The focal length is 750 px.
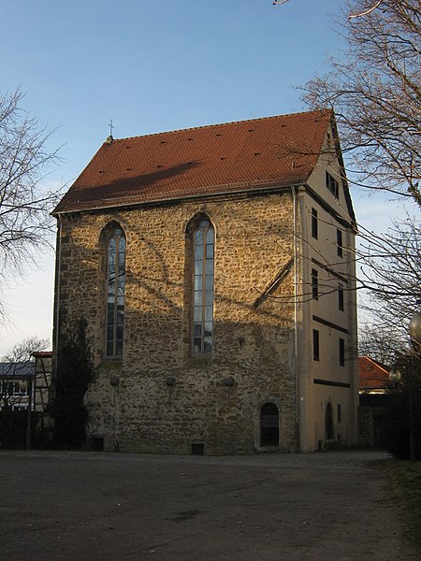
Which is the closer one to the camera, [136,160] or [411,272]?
[411,272]

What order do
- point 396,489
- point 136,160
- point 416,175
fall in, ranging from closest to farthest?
point 416,175 < point 396,489 < point 136,160

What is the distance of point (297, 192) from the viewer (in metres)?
25.8

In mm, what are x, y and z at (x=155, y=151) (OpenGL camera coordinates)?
(-2330, 5516, -31844)

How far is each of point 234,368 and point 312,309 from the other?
3508mm

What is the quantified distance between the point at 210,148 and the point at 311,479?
710 inches

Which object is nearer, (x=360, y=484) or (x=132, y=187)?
(x=360, y=484)

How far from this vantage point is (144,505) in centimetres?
1098

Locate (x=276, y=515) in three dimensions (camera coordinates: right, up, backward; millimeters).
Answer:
(882, -3148, -10008)

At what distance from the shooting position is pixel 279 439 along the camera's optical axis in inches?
976

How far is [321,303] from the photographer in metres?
27.8

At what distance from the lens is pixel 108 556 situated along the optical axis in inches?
282

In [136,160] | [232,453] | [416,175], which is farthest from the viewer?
[136,160]

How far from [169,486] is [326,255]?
16.7m

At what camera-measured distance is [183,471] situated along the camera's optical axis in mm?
17125

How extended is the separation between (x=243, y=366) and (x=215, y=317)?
6.87ft

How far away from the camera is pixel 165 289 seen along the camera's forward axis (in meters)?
27.5

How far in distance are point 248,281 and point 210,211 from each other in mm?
3076

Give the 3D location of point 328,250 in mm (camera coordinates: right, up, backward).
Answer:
(4645, 1193, -29359)

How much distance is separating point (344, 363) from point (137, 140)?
1328 cm

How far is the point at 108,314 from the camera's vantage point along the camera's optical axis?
28.7 metres

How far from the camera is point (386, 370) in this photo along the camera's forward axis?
42594mm

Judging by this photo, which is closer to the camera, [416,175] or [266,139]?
[416,175]
